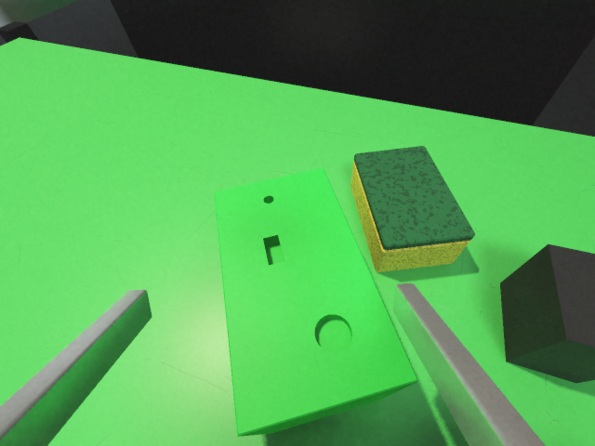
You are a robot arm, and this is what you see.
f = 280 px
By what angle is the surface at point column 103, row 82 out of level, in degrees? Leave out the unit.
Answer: 0
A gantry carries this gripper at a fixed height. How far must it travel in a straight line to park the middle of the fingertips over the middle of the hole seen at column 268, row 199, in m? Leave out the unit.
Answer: 0.06
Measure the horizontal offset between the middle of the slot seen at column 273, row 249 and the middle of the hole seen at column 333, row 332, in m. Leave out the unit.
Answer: 0.04
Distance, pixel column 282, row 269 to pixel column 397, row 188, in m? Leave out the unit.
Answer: 0.12
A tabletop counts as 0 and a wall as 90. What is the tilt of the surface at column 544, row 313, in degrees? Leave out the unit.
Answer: 90
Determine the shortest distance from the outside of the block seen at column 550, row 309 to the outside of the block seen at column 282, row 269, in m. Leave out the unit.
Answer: 0.08
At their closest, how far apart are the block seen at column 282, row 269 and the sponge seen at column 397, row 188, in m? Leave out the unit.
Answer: 0.03
